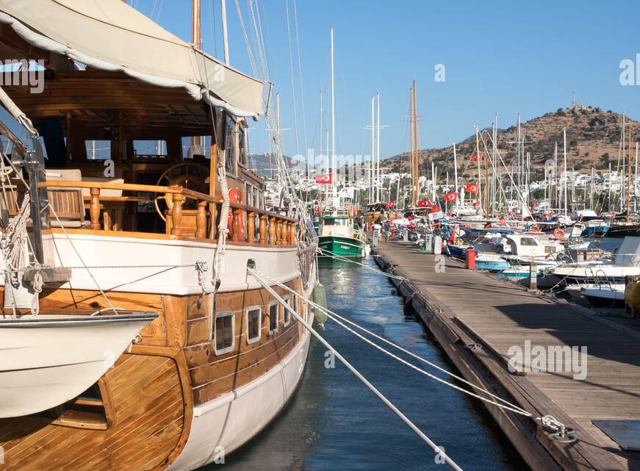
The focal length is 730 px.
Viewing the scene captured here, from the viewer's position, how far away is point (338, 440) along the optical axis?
1261cm

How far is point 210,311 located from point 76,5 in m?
3.68

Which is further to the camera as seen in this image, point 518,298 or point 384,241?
point 384,241

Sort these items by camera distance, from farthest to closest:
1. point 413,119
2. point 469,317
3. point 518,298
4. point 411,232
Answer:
point 413,119, point 411,232, point 518,298, point 469,317

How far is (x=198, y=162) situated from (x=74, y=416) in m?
4.56

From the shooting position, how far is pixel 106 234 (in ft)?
25.5

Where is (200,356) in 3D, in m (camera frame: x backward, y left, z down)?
(-8.49, 1.36, 1.37)

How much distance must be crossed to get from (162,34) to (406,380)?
35.9ft

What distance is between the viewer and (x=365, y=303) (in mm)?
31772

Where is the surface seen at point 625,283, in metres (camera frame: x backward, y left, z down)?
(-24.99, -10.42, 1.62)

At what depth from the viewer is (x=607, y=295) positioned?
77.3ft

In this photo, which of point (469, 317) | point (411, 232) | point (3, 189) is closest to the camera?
point (3, 189)

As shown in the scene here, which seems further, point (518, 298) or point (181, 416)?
point (518, 298)

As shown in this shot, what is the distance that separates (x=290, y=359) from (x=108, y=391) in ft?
19.4

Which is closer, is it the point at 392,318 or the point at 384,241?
the point at 392,318

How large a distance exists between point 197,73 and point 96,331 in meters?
3.17

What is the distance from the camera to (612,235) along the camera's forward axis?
6040 centimetres

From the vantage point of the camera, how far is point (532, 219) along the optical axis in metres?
58.8

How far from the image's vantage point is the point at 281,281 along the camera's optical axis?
41.2 ft

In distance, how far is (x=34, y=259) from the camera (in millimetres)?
7317

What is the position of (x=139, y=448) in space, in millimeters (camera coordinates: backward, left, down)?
(-8170, 1966, 2325)

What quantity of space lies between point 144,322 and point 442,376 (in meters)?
12.6

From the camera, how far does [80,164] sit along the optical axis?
1087 centimetres
